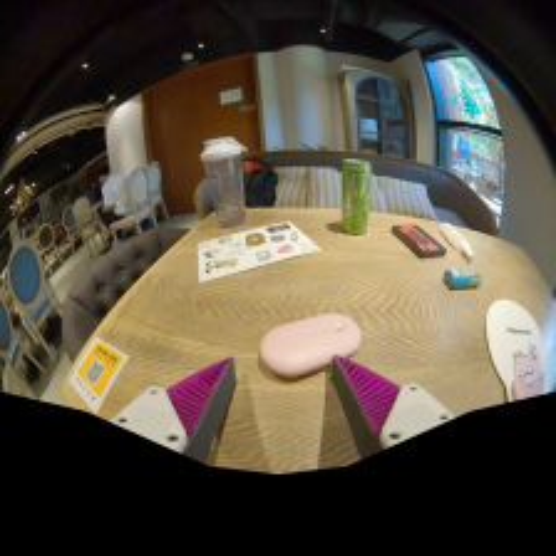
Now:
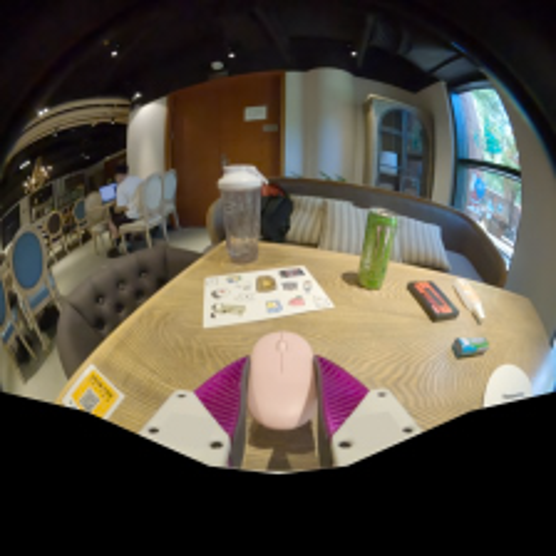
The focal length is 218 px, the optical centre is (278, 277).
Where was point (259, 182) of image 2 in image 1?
[239, 150]
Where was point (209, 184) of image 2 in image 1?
[193, 171]
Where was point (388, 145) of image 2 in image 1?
[367, 112]
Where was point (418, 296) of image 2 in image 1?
[403, 237]
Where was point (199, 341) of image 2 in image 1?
[197, 294]
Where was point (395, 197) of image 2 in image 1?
[378, 159]
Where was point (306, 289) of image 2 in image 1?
[293, 239]
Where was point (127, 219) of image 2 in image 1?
[117, 217]
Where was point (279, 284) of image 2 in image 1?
[267, 238]
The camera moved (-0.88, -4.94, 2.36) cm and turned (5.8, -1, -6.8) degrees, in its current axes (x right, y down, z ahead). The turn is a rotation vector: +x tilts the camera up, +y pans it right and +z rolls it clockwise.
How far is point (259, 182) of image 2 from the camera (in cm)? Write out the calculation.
Match in image 1: (239, 150)
Lens distortion: too large to triangulate
Estimated depth ≈ 41.8 cm
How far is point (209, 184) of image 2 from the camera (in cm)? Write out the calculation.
Match in image 1: (193, 171)
Lens distortion: too large to triangulate
Estimated depth ≈ 297.0 cm
